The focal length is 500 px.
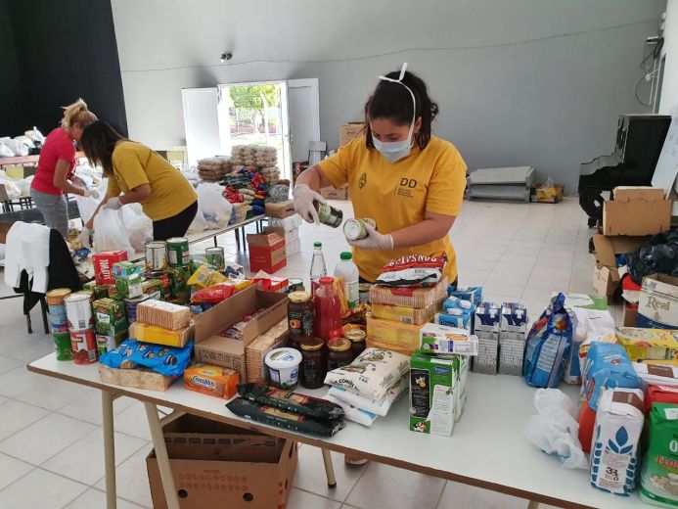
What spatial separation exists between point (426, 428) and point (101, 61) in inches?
498

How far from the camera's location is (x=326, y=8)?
29.6ft

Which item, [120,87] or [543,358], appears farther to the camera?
[120,87]

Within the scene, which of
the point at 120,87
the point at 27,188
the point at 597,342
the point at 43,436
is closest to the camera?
the point at 597,342

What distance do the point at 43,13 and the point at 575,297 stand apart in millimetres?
13970

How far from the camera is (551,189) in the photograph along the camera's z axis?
7.86 m

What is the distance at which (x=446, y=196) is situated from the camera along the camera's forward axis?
6.06ft

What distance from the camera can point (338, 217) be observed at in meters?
1.83

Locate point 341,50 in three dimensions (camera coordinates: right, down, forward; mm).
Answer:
(53, -3715, 9156)

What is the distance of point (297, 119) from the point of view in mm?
9805

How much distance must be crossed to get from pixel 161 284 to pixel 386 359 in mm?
879

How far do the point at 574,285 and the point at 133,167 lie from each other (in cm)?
363

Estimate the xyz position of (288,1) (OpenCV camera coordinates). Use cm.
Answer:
(-94, -466, 926)

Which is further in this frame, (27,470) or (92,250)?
(92,250)

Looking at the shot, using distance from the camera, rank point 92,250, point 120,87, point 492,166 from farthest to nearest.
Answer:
1. point 120,87
2. point 492,166
3. point 92,250

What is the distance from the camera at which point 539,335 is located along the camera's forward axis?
1.43 metres

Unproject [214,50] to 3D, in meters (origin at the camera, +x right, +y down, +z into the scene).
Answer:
(-2.50, -4.11, 10.12)

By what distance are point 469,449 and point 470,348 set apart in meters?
0.23

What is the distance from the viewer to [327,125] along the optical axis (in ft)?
31.7

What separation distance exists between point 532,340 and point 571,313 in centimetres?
13

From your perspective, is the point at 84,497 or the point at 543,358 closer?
the point at 543,358

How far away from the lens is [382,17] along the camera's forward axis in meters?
8.71

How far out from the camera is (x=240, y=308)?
1.66m
